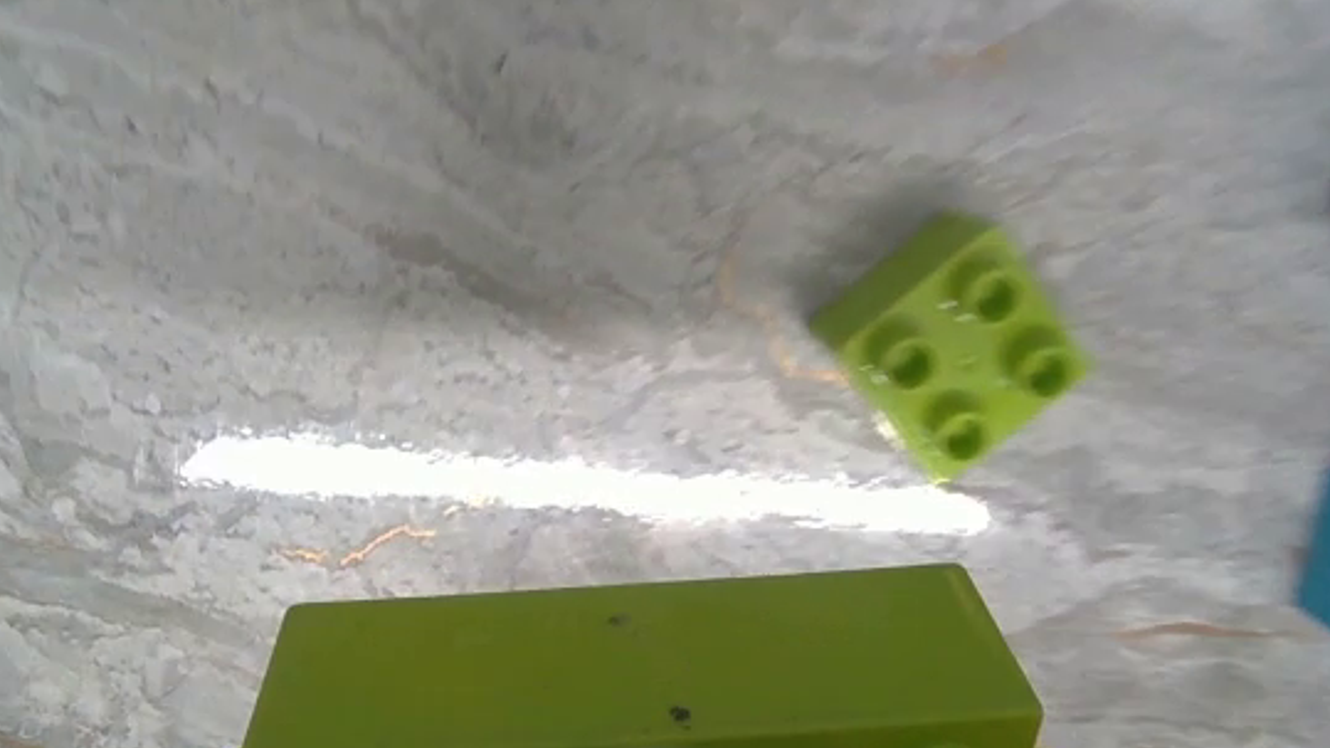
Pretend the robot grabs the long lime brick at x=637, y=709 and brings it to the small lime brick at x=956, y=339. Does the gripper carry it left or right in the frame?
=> right
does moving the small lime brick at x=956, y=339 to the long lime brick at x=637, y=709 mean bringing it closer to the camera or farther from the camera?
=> closer
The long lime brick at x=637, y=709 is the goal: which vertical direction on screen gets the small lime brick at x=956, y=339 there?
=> down
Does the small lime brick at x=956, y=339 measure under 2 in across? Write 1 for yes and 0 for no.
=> 1
